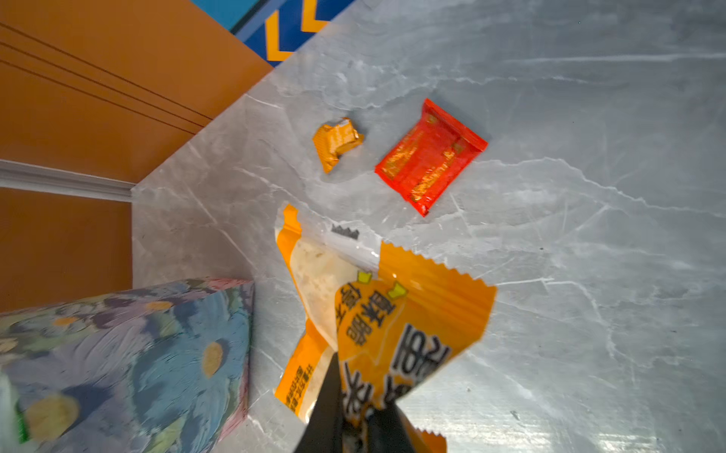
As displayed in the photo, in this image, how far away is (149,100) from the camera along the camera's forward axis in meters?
0.495

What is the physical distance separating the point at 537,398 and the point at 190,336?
1.197ft

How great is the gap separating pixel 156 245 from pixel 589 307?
0.803 m

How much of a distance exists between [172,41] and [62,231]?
1.864 feet

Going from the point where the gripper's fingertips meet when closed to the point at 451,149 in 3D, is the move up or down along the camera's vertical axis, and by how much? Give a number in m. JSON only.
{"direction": "up", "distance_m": 0.121}

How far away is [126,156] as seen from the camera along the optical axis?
0.633 m

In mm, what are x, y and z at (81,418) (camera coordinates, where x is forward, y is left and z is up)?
(192, 206, -142)

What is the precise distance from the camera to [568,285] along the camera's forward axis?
226 millimetres

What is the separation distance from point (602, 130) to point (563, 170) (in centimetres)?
4.2

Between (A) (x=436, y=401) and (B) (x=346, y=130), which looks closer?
(A) (x=436, y=401)

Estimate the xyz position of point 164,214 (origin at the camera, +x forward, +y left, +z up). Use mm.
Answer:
(620, 461, 11)

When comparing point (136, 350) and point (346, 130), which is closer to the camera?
point (136, 350)

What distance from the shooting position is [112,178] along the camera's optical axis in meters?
0.705

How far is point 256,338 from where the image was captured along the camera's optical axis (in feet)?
1.389

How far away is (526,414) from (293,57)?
0.542m

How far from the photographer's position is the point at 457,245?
0.276 metres

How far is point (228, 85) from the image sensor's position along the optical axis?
1.633ft

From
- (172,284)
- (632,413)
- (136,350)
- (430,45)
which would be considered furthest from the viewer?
(172,284)

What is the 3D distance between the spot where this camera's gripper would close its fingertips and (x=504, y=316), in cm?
21.6

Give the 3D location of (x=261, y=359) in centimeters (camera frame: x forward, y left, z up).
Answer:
(41.2, 15.0, -21.3)

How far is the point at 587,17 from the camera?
0.773 feet

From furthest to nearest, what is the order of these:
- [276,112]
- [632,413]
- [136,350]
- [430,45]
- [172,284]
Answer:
[276,112], [172,284], [430,45], [136,350], [632,413]

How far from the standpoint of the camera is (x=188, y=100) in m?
0.515

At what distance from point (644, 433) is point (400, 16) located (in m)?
0.460

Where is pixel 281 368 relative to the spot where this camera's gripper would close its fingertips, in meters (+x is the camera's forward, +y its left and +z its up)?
(0.294, 0.109, -0.163)

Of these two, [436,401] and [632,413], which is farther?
[436,401]

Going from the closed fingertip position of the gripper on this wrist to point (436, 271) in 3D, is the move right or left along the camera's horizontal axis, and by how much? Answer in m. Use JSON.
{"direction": "right", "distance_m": 0.026}
